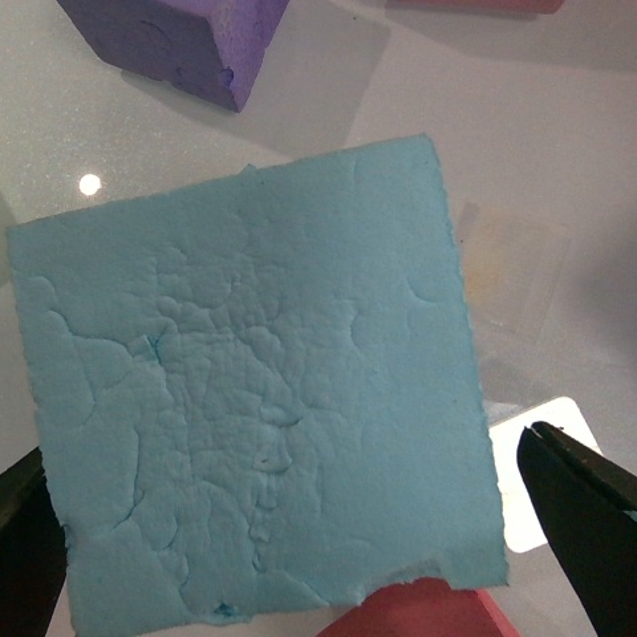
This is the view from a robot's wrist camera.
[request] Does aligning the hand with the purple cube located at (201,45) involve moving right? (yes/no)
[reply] no
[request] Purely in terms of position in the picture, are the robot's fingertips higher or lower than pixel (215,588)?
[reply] higher
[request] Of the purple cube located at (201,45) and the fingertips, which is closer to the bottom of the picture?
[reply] the fingertips
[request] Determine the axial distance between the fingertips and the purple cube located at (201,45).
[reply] 96 millimeters
